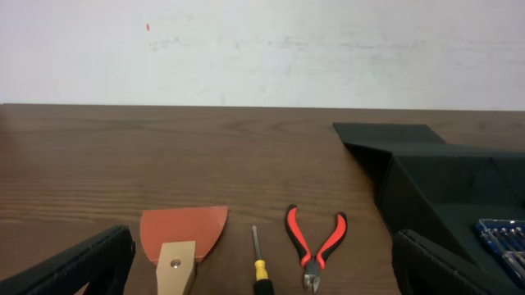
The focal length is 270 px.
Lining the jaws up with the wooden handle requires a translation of 8.6 centimetres to the left and 14.3 centimetres down.
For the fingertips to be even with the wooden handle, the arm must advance 11.0 centimetres.
